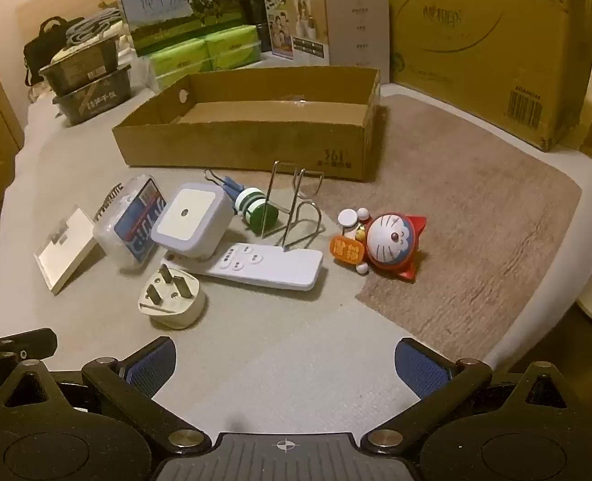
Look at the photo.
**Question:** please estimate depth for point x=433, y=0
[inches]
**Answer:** Around 15.8 in.

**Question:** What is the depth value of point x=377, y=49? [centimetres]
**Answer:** Estimated at 52.4 cm.

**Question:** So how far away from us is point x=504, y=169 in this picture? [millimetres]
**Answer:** About 362 mm from the camera.

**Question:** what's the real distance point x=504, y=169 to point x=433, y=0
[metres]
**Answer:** About 0.293 m apart.

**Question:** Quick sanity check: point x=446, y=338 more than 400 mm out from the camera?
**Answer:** no

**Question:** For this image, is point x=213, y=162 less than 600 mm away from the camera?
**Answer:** yes

